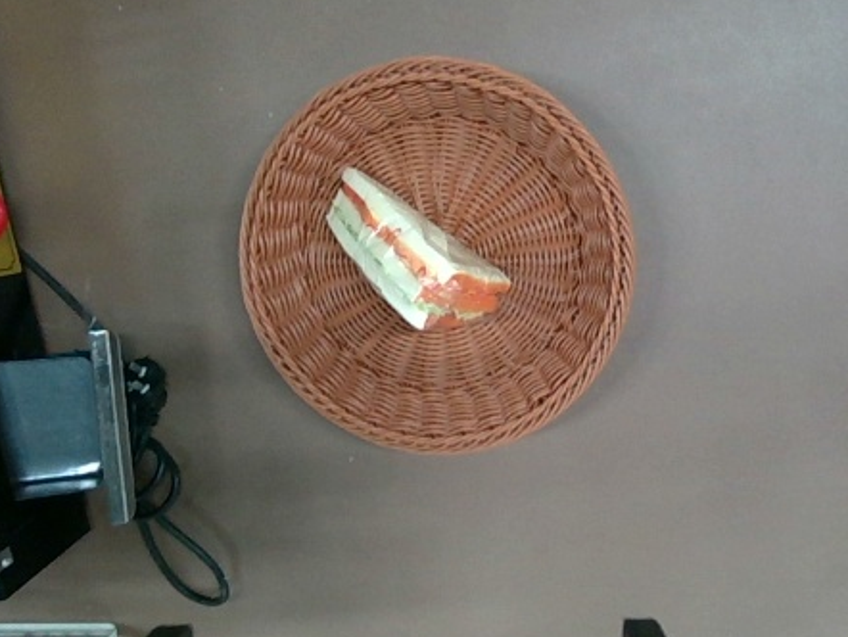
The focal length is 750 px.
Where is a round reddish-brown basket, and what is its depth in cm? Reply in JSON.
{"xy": [530, 346], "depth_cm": 60.3}
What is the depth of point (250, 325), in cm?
61.6
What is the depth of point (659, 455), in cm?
63.8
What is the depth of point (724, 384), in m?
0.625
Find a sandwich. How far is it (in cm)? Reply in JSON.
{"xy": [411, 258], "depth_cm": 49.1}
